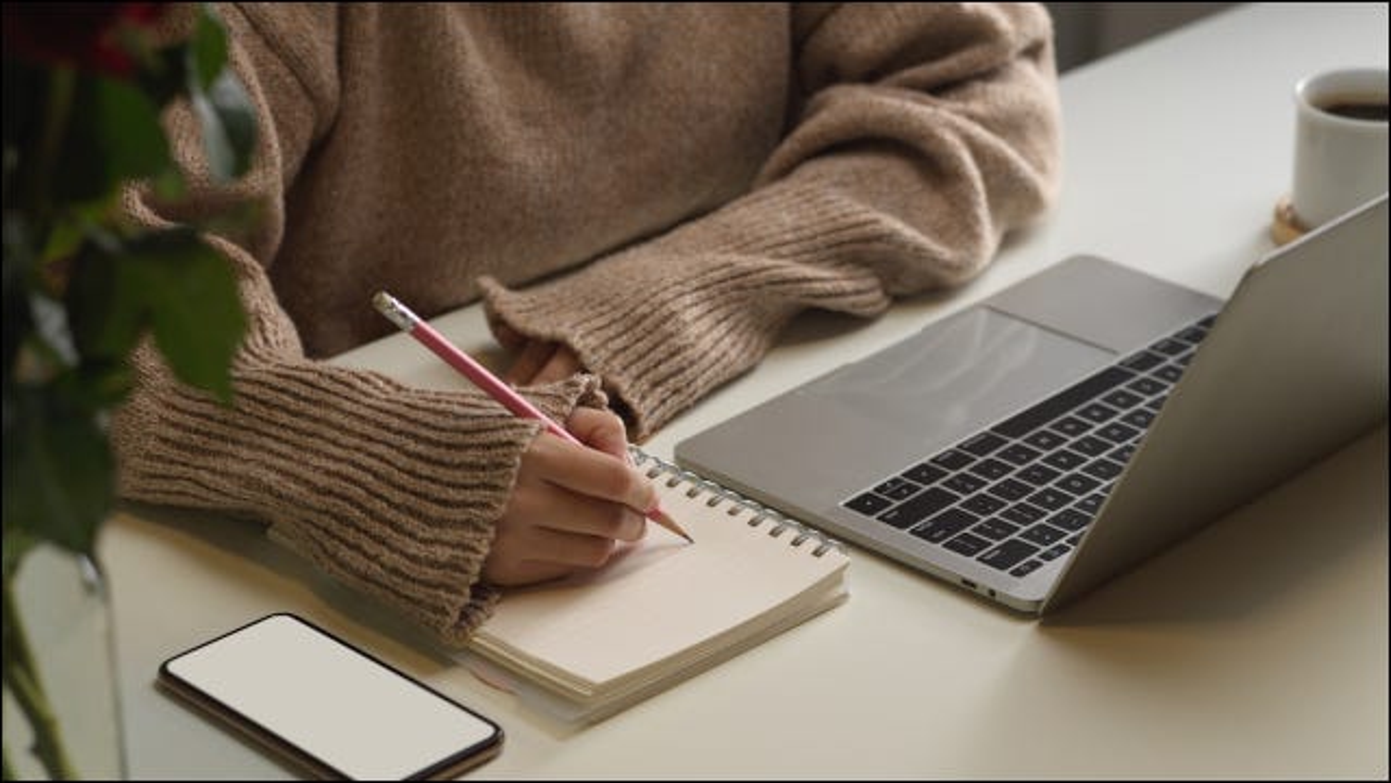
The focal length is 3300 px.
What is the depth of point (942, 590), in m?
1.384
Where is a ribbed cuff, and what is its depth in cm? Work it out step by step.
Position in the image: (348, 475)
Edges: (114, 423), (505, 505)
Size in pixels = sqrt((505 - 114)^2 + (505 - 423)^2) = 400 px
Physical size ≈ 16.8 cm
Depth = focal length * physical size / size in pixels = 3300 * 16.8 / 400 = 138.6 cm
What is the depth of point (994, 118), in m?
1.760
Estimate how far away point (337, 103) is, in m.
1.648
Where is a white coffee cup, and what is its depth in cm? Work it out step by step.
Position in the image: (1339, 142)
Edges: (1320, 225), (1352, 68)
Size in pixels = sqrt((1352 - 1320)^2 + (225 - 68)^2) = 160 px
Physical size ≈ 8.1 cm
Depth = focal length * physical size / size in pixels = 3300 * 8.1 / 160 = 167.1 cm
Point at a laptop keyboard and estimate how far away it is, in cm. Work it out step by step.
Position in the image: (1033, 464)
Edges: (920, 538), (1211, 320)
Size in pixels = sqrt((1211 - 920)^2 + (538 - 320)^2) = 364 px
Physical size ≈ 16.1 cm
Depth = focal length * physical size / size in pixels = 3300 * 16.1 / 364 = 146.0 cm
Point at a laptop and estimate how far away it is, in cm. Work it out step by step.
Position in the image: (1074, 416)
Edges: (690, 468), (1381, 338)
Size in pixels = sqrt((1381 - 690)^2 + (468 - 338)^2) = 703 px
Physical size ≈ 30.9 cm
Depth = focal length * physical size / size in pixels = 3300 * 30.9 / 703 = 145.0 cm
